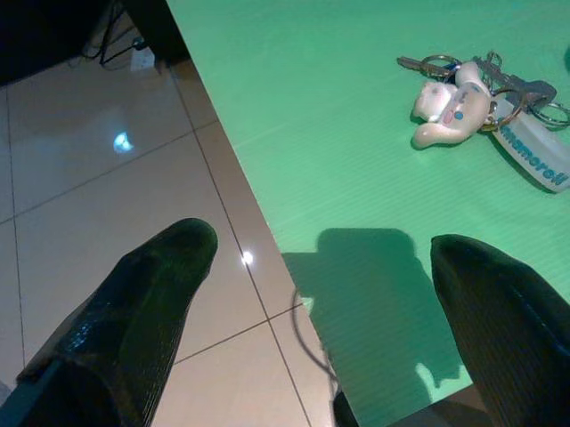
Query: Assess if point (478, 141) is at a larger distance from the camera than point (169, 342).
Result: Yes.
Query: Give me the depth of point (249, 145). (Unit: centimeters) Tell me briefly.
Result: Looks like 20.4cm.
Query: what depth is point (119, 205) at
(Unit: centimeters) Tell me briefly.
Result: It's 85.8cm away.
